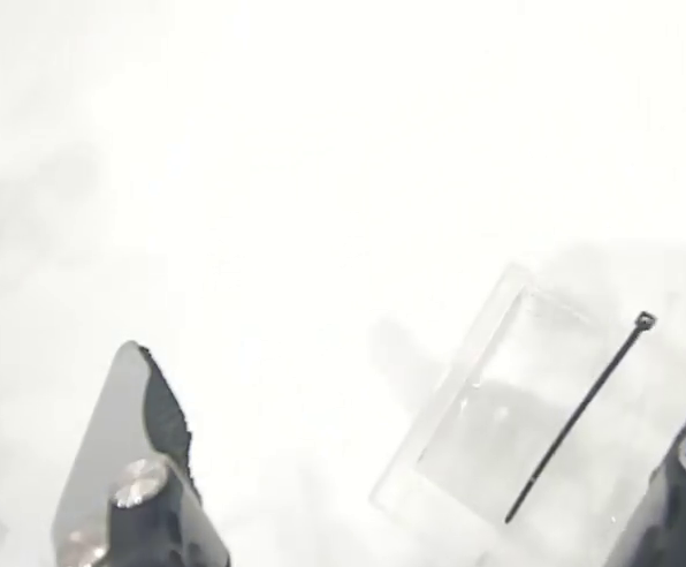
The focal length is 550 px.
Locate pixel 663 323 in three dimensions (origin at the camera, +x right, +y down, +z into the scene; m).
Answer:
(0.117, 0.014, 0.168)

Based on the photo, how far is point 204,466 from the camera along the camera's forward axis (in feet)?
0.803

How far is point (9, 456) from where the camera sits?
0.973ft

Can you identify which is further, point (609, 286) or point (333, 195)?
point (333, 195)

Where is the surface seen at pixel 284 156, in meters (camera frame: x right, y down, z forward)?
(-0.021, -0.056, 0.243)

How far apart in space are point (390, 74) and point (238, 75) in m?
0.075

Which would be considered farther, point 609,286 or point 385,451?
point 385,451

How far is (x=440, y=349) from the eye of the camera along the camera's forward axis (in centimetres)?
20.3

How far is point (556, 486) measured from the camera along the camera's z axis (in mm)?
178

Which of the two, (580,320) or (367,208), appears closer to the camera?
(580,320)

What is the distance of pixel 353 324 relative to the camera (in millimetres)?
221

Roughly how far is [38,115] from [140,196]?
0.270 ft

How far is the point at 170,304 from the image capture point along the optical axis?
0.262 metres

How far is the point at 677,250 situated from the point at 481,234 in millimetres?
72

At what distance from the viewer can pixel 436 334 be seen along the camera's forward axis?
0.670 ft

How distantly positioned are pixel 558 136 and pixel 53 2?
0.273 metres

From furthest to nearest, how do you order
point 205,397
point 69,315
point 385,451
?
point 69,315 > point 205,397 > point 385,451

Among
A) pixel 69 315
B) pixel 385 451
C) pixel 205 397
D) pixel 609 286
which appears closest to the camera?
pixel 609 286

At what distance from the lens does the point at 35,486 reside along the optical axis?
0.287 meters

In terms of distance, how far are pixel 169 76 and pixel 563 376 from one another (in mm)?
230

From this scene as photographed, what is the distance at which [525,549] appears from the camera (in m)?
0.180

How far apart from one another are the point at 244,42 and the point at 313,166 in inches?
2.79

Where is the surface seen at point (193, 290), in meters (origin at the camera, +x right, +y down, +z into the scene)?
(-0.065, 0.004, 0.257)
